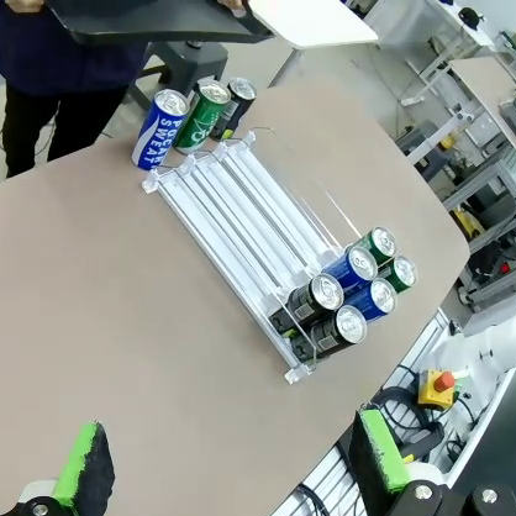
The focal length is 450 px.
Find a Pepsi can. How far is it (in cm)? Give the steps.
Position in the image: (354, 268)
Endpoints: (341, 255), (363, 282)
Size in the image = √((363 − 341)² + (282 − 255)²) = 35 px
Actual size ≈ 4.8 cm
Distance from the camera = focal length × actual size / size in the image = 450 × 4.8 / 35 = 61.7 cm
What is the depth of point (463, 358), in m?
0.907
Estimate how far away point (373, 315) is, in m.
0.588
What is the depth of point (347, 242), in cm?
79.9
